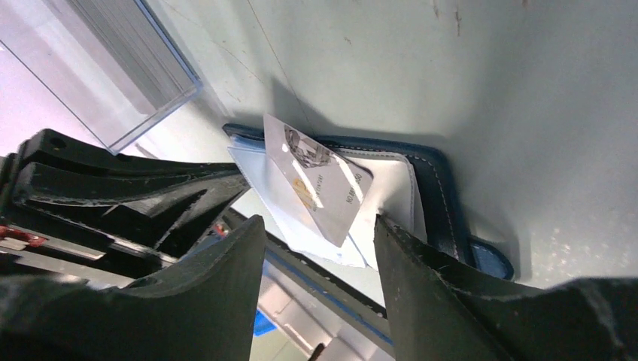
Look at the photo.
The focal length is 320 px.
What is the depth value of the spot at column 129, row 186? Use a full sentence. Looking through the camera, the spot at column 129, row 186 is about 18.1 cm away.
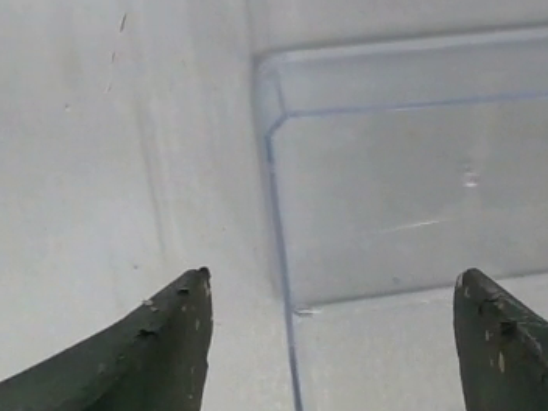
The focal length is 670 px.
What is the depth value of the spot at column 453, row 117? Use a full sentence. Looking through the camera, the spot at column 453, row 117 is about 21.5 cm away.
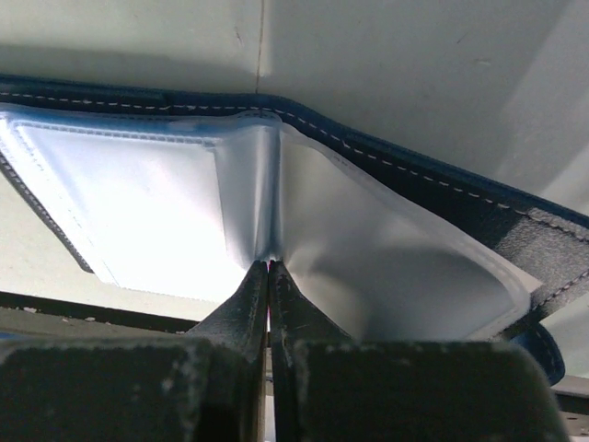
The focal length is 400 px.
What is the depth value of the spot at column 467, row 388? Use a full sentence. Looking through the camera, the spot at column 467, row 388 is about 3.3 cm away.
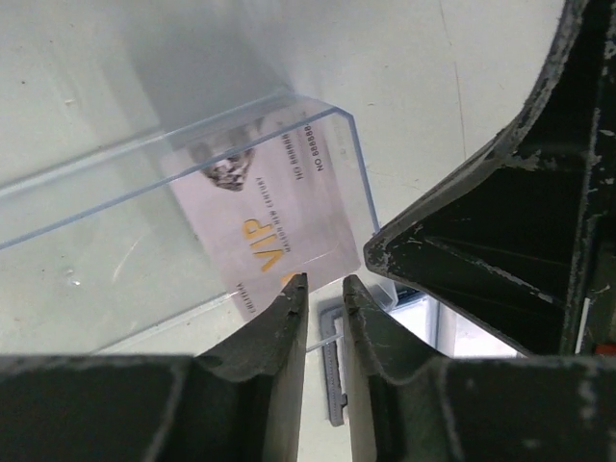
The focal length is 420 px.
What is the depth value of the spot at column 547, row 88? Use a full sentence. Looking through the camera, the spot at column 547, row 88 is about 8.2 cm away.
